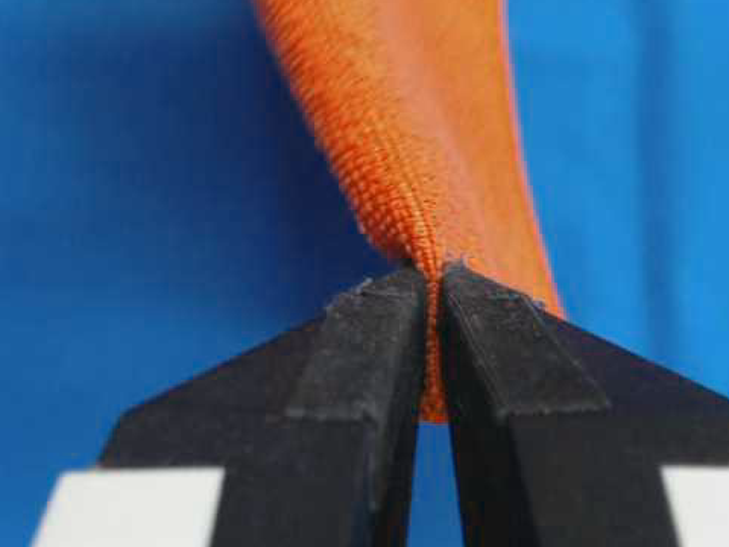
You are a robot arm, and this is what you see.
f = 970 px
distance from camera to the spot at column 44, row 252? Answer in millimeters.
293 mm.

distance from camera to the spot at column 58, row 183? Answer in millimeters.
295 mm.

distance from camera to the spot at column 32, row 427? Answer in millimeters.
287 mm.

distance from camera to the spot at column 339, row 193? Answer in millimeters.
295 mm.

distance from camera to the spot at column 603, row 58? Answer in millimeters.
305 mm.

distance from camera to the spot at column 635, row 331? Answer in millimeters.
295 mm.

